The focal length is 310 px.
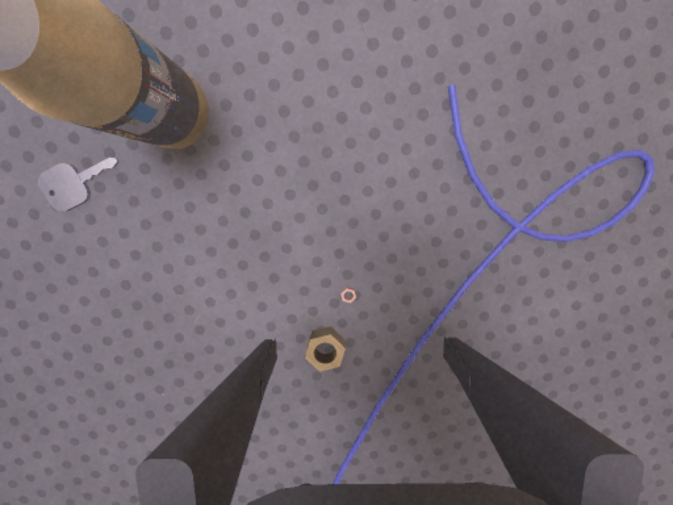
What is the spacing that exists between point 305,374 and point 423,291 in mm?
109

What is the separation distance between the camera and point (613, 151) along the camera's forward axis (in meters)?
0.205

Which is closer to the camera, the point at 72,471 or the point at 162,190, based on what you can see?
the point at 162,190

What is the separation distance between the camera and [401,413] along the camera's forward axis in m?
0.242

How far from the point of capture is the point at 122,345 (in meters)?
0.227

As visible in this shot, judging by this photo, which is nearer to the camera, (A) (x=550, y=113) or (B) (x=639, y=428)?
(A) (x=550, y=113)

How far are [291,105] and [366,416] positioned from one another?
0.768 feet

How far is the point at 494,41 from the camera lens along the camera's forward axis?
0.191m

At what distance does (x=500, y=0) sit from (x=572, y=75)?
66 mm

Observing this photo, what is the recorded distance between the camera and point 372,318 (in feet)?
0.741

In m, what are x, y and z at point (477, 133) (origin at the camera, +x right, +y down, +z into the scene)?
(0.093, -0.078, 0.201)

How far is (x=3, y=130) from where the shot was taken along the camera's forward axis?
19.6cm

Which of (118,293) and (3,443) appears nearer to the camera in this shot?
(118,293)

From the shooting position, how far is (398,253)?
0.710 feet

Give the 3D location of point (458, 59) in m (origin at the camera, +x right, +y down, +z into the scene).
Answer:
(0.077, -0.121, 0.192)

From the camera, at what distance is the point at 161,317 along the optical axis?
0.223 meters

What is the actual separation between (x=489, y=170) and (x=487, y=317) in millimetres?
106
